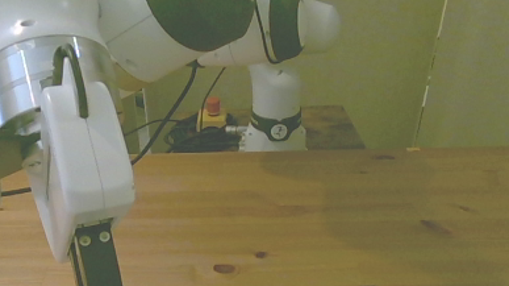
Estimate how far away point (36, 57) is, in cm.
31.0
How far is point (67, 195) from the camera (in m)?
0.241
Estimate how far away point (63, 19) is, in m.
0.325
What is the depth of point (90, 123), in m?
0.252
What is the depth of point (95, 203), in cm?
24.5
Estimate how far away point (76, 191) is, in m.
0.239
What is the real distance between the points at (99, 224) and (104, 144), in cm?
7.3
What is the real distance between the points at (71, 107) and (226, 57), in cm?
56.3
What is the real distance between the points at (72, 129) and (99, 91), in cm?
2.7
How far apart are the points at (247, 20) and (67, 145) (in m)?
0.204
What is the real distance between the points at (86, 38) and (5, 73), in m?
0.056
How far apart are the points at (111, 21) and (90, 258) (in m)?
0.186
